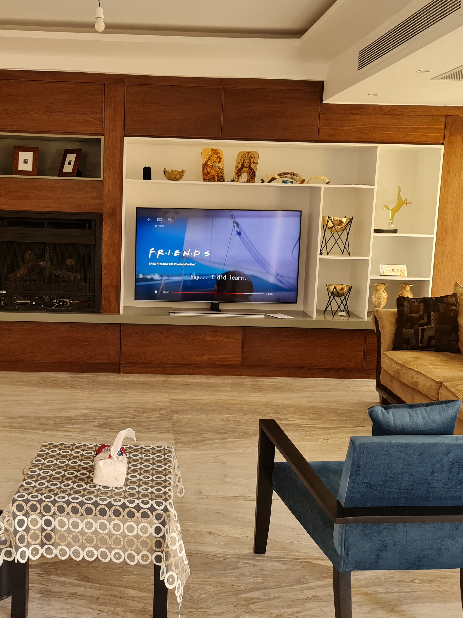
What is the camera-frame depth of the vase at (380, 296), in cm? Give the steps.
Opposite edges: (379, 283), (379, 308)
True span parallel to the image plane ~ 22.9 cm
Apparent span = 308 - 283 = 25 px
Focal length ~ 650 px
Distance = focal length * true span / apparent span = 650 * 22.9 / 25 = 595.4 cm
